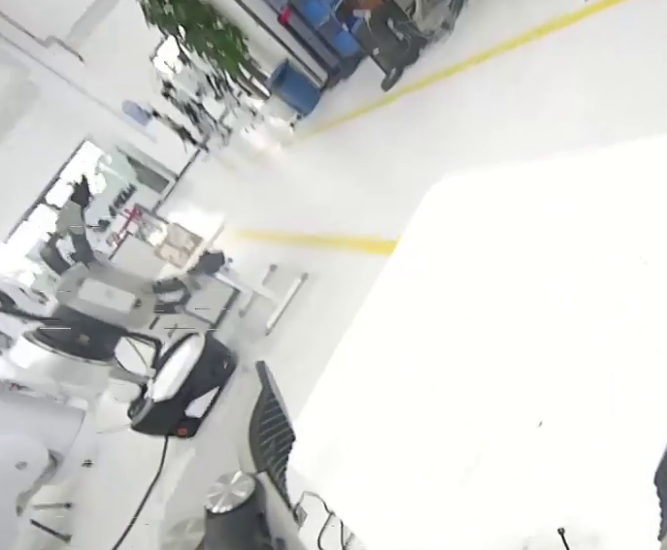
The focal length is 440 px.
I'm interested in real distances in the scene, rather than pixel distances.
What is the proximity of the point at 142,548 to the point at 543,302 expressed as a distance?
3061 millimetres

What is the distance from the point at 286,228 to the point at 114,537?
2.454 meters

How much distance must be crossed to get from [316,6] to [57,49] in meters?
3.589

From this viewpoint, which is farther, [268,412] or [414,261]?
[414,261]

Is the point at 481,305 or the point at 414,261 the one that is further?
the point at 414,261

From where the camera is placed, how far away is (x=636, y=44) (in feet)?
5.503

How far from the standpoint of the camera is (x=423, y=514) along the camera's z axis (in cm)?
45.1

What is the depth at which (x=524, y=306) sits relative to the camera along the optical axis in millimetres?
495

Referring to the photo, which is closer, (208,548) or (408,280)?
(208,548)

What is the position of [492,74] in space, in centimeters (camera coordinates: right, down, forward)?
(96.3, -121.3, 260.7)

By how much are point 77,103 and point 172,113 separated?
1031 millimetres

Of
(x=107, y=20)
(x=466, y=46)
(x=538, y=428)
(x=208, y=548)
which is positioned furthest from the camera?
(x=107, y=20)

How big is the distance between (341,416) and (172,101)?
6.565 m

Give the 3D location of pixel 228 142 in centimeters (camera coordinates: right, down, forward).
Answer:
(-121.7, -170.3, 681.6)

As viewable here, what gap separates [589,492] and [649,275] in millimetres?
227

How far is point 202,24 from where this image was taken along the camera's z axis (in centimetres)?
539.6

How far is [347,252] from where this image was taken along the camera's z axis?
2829 mm

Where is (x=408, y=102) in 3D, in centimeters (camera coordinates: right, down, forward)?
(59.9, -129.6, 345.4)

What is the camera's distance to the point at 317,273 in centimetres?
301.9

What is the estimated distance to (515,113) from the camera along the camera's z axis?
7.128ft

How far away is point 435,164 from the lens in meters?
2.563

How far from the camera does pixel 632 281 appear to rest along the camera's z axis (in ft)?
1.255

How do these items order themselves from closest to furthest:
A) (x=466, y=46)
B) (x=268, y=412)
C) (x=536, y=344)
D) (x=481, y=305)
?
(x=268, y=412), (x=536, y=344), (x=481, y=305), (x=466, y=46)
